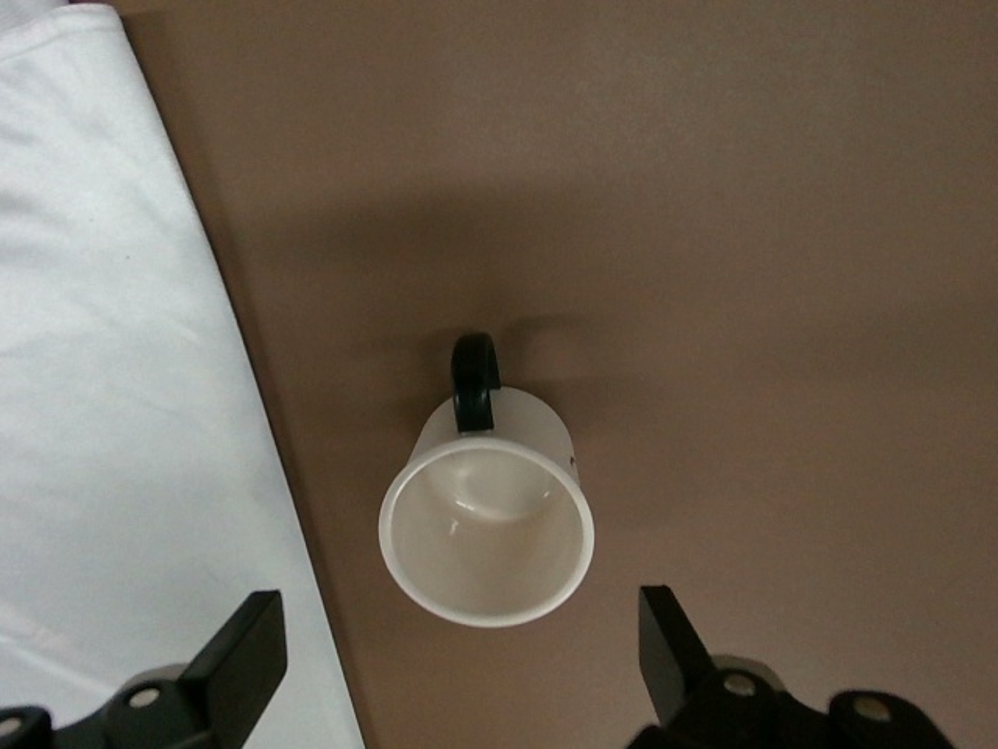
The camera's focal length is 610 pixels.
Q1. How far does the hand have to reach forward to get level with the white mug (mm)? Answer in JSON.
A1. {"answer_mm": 188}

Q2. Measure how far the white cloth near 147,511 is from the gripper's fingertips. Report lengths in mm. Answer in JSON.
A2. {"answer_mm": 292}

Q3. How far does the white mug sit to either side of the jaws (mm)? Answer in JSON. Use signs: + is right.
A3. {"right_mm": 4}

